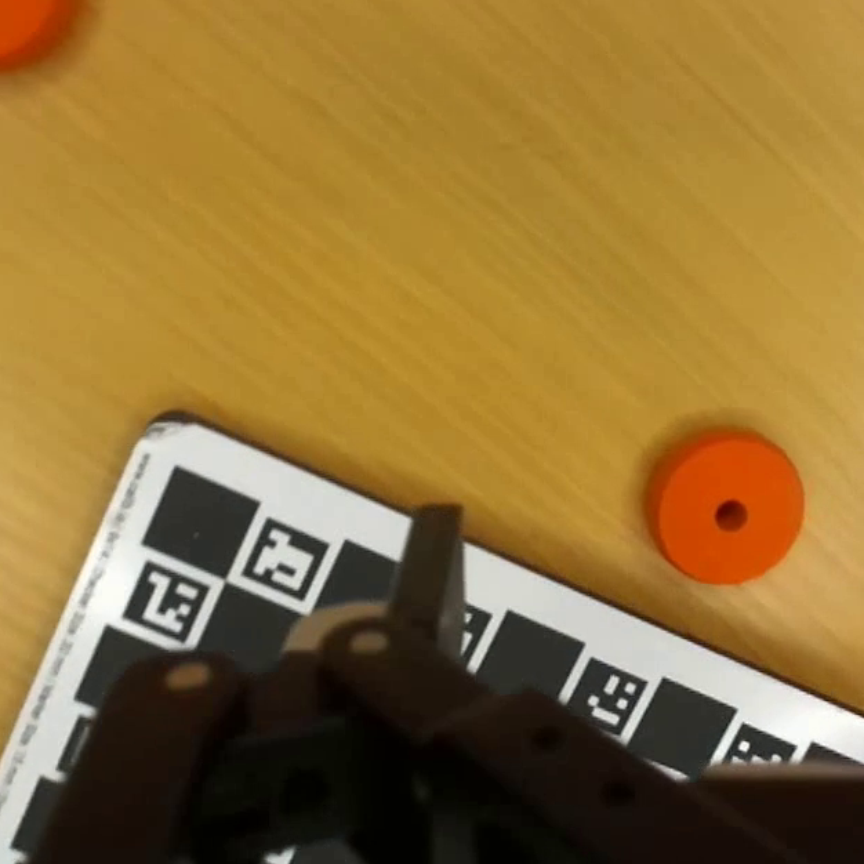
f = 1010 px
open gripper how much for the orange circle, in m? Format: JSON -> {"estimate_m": 0.038}
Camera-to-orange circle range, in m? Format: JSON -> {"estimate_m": 0.234}
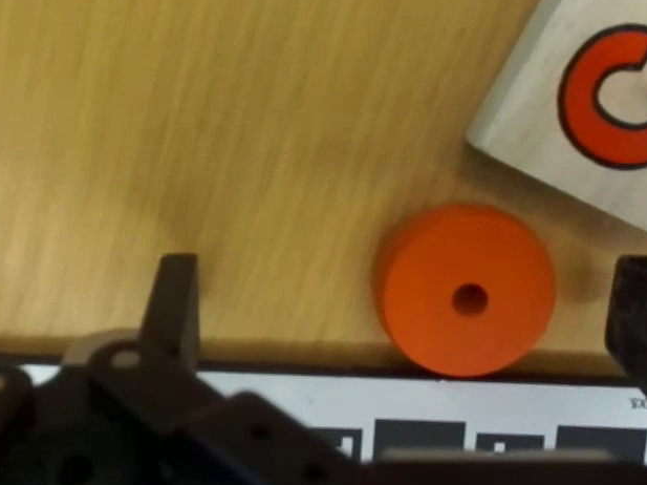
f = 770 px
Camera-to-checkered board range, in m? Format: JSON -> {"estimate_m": 0.168}
